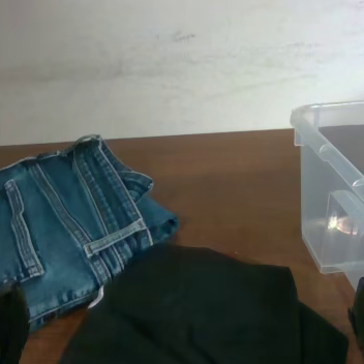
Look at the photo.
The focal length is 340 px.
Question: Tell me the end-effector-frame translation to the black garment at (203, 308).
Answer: right: 0.3 inches; down: 4.9 inches; forward: 4.4 inches

